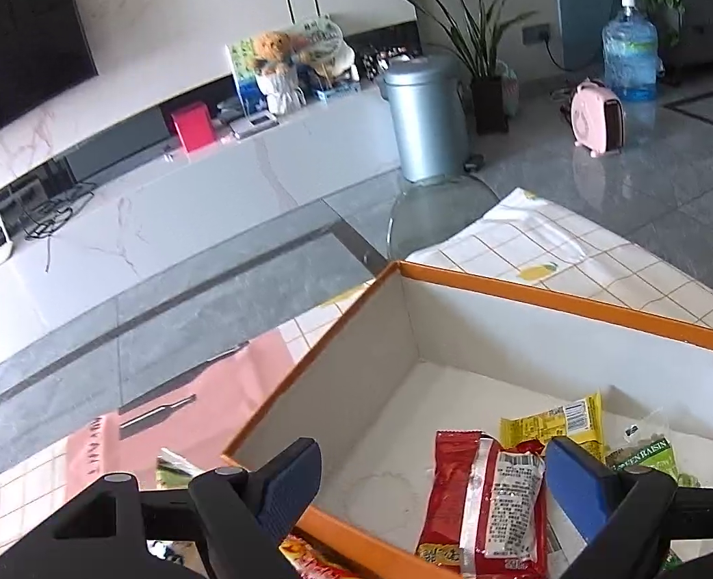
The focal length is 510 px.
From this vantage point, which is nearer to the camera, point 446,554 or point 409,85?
point 446,554

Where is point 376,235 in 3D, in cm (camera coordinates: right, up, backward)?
(5.7, 16.3, -154.0)

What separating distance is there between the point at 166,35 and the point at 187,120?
32.9 centimetres

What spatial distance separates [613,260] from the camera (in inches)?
21.18

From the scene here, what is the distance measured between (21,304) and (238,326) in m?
0.873

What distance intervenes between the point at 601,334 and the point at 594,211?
46.58 inches

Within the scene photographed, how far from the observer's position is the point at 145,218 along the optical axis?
1591 millimetres

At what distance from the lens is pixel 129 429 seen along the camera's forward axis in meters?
0.502

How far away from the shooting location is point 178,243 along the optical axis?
1.676 m

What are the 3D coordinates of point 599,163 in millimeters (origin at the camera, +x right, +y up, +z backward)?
(833, 457, -1599)

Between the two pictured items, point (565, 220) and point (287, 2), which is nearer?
point (565, 220)

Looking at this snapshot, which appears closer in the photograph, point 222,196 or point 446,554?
point 446,554

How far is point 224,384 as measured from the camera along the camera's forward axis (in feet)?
1.718

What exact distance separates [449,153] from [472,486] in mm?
1508

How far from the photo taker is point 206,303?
1.474 m

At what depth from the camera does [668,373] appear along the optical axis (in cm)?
31.7

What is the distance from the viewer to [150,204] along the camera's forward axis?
5.165ft

